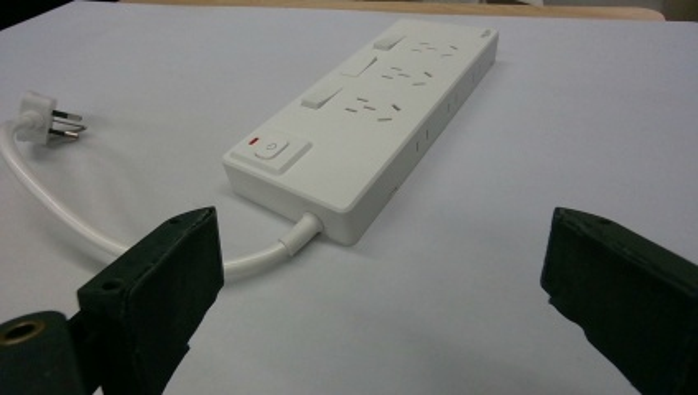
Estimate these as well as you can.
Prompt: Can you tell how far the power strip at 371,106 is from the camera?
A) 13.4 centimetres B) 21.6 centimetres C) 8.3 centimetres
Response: B)

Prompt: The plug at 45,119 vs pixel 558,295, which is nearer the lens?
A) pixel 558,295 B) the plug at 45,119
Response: A)

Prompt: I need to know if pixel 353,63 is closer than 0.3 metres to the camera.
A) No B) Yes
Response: B)

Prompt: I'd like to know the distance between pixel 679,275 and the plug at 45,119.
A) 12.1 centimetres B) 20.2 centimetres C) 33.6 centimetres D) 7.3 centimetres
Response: C)

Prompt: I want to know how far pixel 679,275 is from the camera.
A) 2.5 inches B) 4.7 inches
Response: A)

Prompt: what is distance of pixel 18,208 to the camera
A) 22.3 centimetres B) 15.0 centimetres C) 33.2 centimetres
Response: A)

